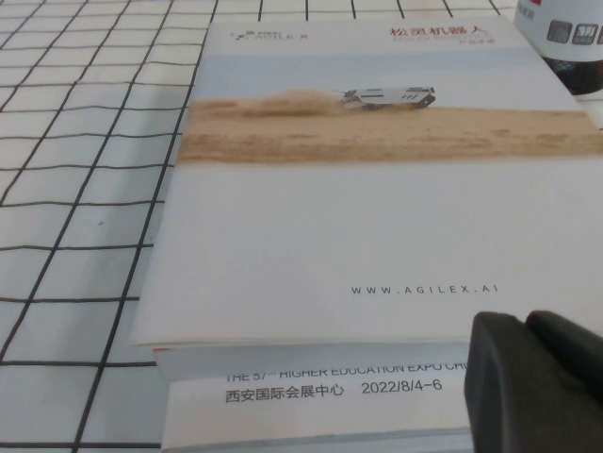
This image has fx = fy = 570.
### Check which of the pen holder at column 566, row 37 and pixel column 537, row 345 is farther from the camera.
the pen holder at column 566, row 37

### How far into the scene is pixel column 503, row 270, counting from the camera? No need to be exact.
0.22 metres

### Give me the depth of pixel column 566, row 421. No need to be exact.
0.07 metres

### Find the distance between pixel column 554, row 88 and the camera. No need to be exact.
0.33 metres

